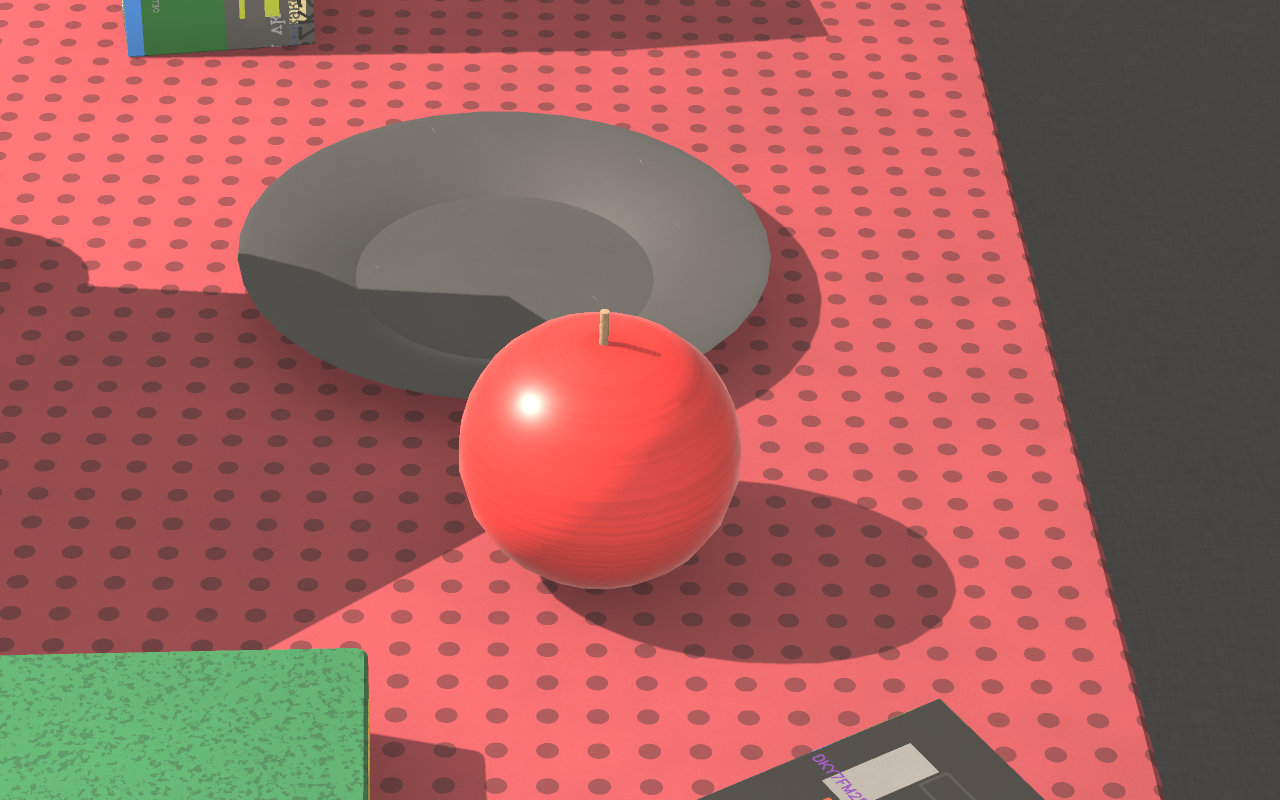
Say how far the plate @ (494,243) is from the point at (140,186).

124 millimetres.

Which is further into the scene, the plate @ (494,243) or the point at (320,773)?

The plate @ (494,243).

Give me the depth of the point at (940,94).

1027 millimetres.

